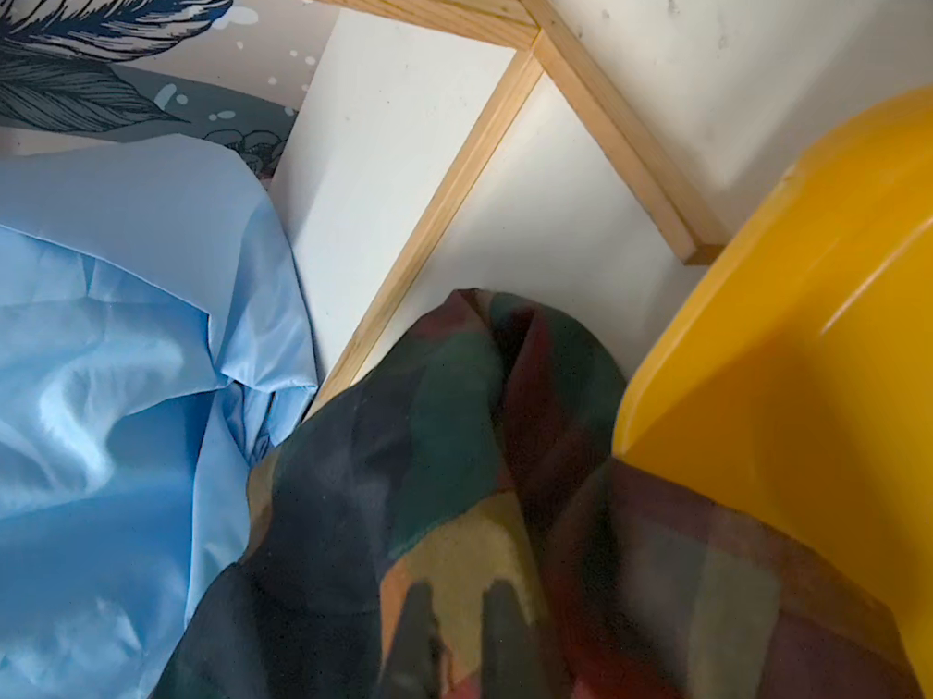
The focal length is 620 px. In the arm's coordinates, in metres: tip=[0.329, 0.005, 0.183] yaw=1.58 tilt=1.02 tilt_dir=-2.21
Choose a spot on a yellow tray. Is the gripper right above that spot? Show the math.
Yellow tray: pixel (866, 386)
Spot straight below the gripper: (882, 461)
Gap right in the image ≈ -0.004 m
Gap up in the image ≈ 0.021 m
Image right, in the arm's axes = (cos(yaw), sin(yaw)) = (cos(1.58), sin(1.58)) = (-0.009, 1.000)
Image up, in the arm's axes = (-sin(yaw), cos(yaw)) = (-1.000, -0.009)
Move = gap right × image right + gap up × image up = -0.004 × (-0.009, 1.000) + 0.021 × (-1.000, -0.009) = (-0.021, -0.004) m
Target = tip + move = (0.329, 0.005) + (-0.021, -0.004) = (0.308, 0.001) m
Distance to move = √((-0.021)² + (-0.004)²) = 0.021 m
Lined up (within 0.02 m)? 0.021 ≥ 0.02, so no
